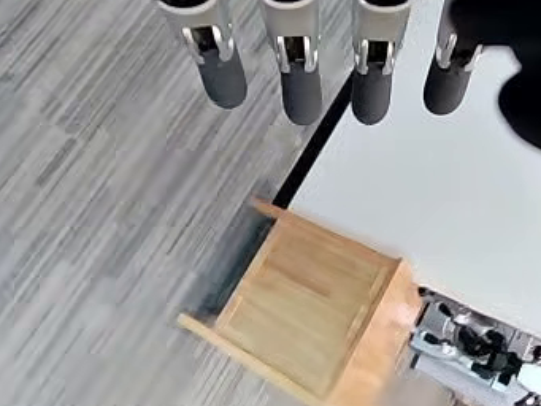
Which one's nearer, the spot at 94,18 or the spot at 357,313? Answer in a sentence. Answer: Comparing the spot at 94,18 with the spot at 357,313, the nearer to the camera is the spot at 94,18.
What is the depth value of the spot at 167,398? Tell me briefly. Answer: The spot at 167,398 is at a depth of 41.7 inches.
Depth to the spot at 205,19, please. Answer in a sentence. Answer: The spot at 205,19 appears at a camera distance of 5.1 inches.
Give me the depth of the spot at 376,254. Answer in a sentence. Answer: The range from the camera to the spot at 376,254 is 36.0 inches.
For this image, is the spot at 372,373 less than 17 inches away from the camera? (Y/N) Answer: N.
